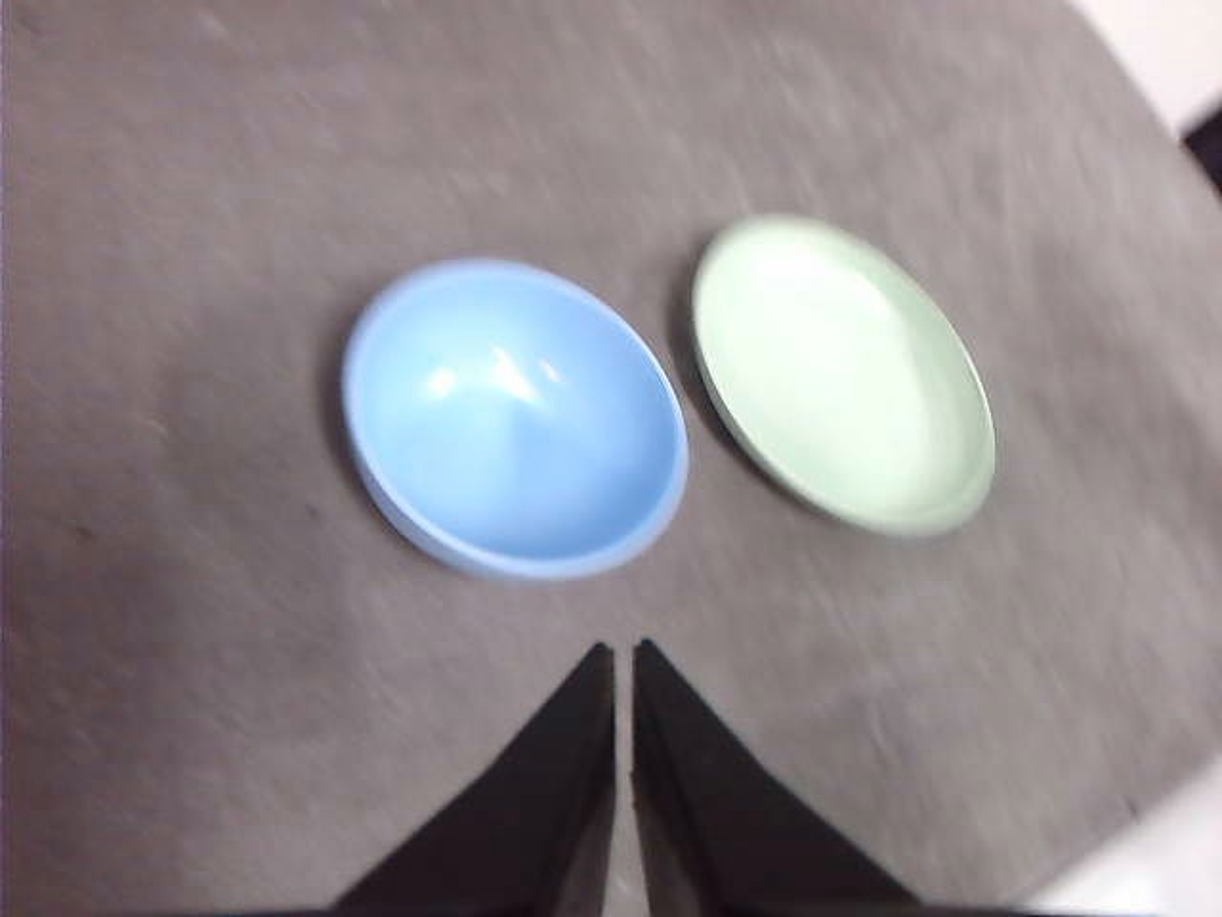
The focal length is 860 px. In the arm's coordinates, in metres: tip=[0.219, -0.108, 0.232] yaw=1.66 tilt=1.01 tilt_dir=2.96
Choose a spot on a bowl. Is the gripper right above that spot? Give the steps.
Bowl: at (514, 419)
Spot straight below the gripper: (371, 888)
Error right in the image: about 0.028 m
Error up in the image: about 0.185 m
Image right, in the arm's axes = (cos(yaw), sin(yaw)) = (cos(1.66), sin(1.66)) = (-0.089, 0.996)
Image up, in the arm's axes = (-sin(yaw), cos(yaw)) = (-0.996, -0.089)
Move = error right * image right + error up * image up = 0.028 * (-0.089, 0.996) + 0.185 * (-0.996, -0.089) = (-0.187, 0.011) m
Target = tip + move = (0.219, -0.108) + (-0.187, 0.011) = (0.032, -0.097) m
Distance to move = sqrt((-0.187)^2 + 0.011^2) = 0.187 m
Lined up (within 0.02 m)? 0.187 >= 0.02, so no
